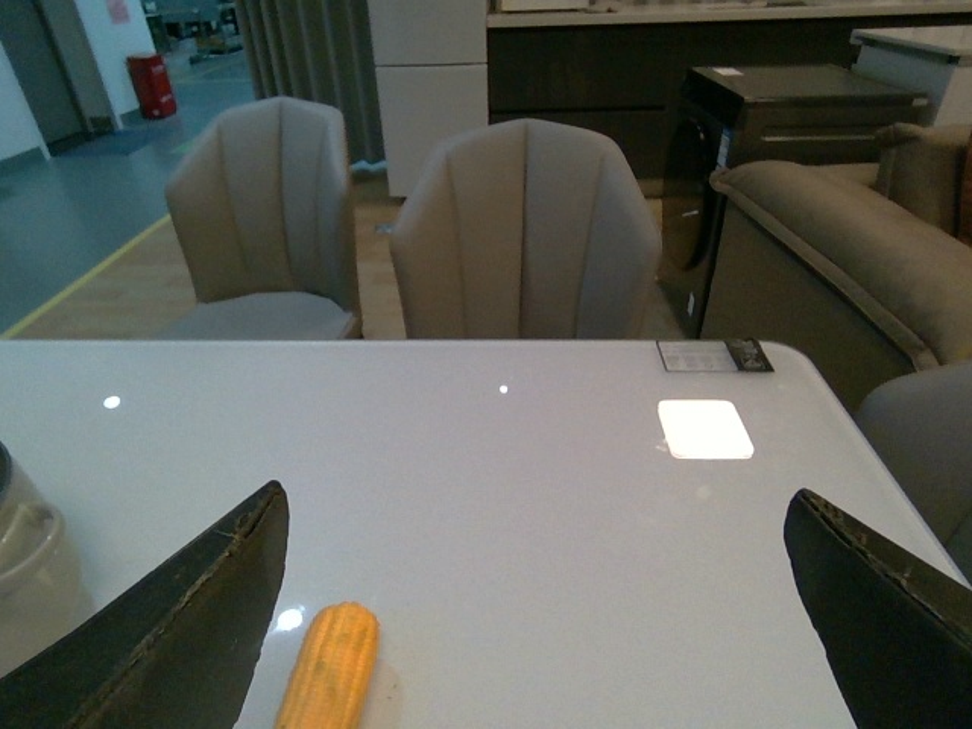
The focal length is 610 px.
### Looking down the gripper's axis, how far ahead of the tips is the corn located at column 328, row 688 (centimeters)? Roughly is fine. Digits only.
15

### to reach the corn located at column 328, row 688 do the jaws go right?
No.

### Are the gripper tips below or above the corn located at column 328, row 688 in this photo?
Above.

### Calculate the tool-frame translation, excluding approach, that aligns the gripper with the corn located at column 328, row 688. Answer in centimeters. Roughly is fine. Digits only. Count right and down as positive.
[-11, 28]

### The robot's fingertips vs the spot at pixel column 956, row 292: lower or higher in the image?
Lower.

